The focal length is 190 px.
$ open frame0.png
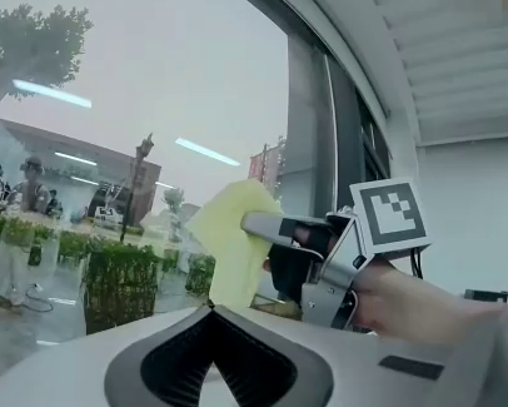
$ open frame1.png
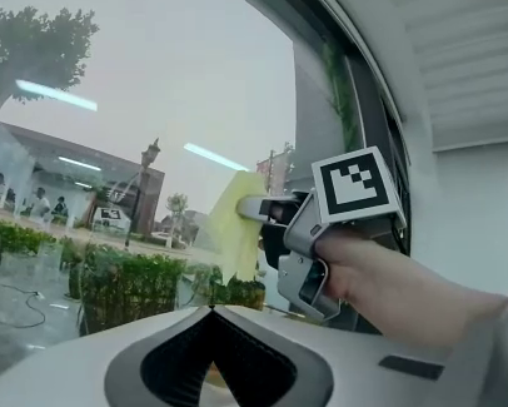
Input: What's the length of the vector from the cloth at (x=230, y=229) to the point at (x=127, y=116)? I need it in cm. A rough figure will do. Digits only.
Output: 39
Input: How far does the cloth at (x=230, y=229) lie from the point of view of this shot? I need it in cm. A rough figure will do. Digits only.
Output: 25
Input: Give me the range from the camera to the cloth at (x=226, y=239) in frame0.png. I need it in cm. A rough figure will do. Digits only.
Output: 23
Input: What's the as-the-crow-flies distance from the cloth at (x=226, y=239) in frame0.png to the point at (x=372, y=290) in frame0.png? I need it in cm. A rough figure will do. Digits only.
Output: 16
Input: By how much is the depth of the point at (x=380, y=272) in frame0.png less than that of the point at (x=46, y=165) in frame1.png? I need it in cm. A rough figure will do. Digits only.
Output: 9
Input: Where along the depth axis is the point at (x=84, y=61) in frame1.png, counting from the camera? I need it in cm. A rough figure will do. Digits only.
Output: 30
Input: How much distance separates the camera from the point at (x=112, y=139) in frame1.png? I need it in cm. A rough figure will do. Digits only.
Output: 35
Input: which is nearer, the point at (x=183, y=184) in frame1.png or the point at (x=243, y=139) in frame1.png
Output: point at (x=183, y=184) in frame1.png
